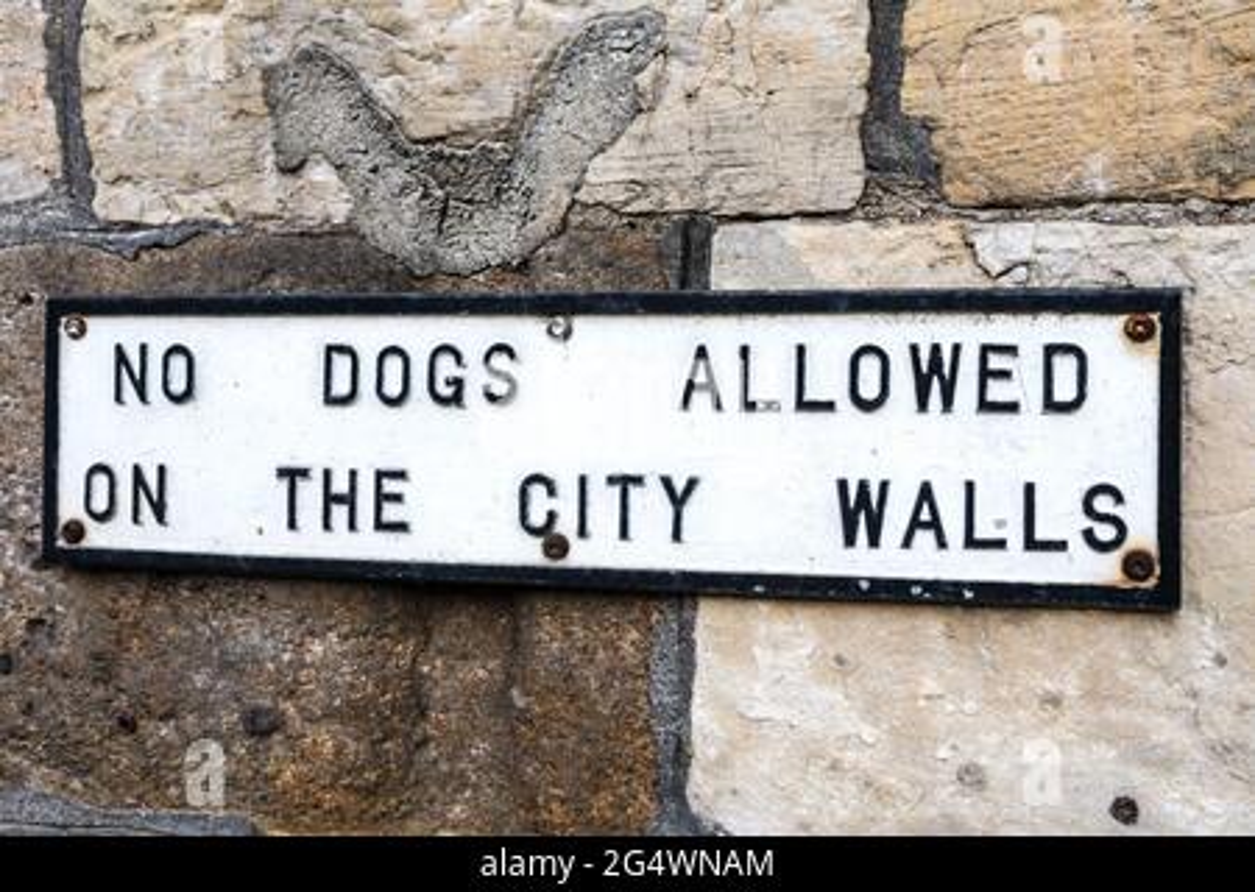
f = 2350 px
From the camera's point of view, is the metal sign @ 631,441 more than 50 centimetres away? Yes.
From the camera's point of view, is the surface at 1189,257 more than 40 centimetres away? Yes.
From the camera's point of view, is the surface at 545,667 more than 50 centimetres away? Yes.
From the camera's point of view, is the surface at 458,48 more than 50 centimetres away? Yes.
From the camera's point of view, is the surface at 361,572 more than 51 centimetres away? Yes.
